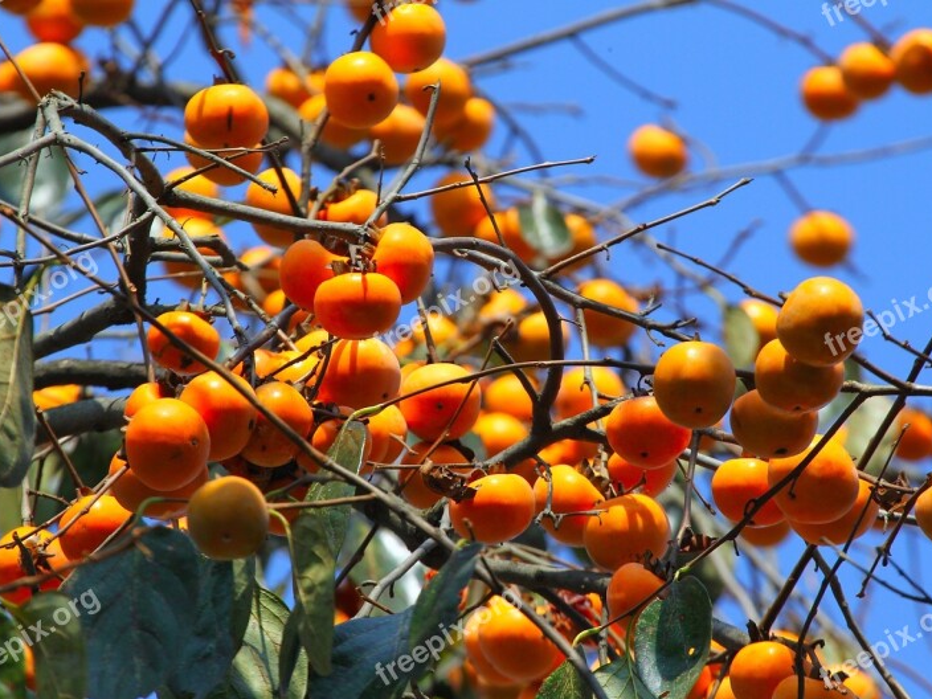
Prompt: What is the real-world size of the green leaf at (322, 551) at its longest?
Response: About 0.5 feet, I think.

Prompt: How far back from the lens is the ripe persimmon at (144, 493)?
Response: Its depth is about 4.2 feet.

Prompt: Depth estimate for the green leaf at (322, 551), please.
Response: Around 3.9 feet.

